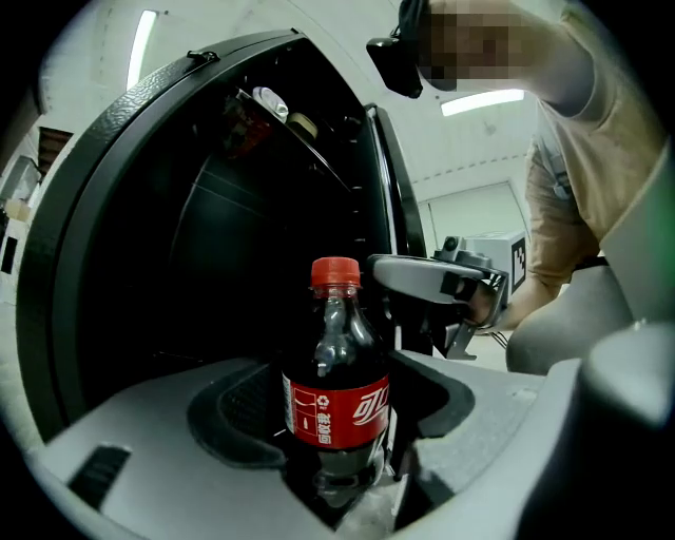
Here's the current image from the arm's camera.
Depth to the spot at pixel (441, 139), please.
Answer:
About 1.98 m
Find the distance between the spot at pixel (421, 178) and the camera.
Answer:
About 2.97 m
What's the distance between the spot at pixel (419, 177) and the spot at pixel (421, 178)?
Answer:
About 0.07 m
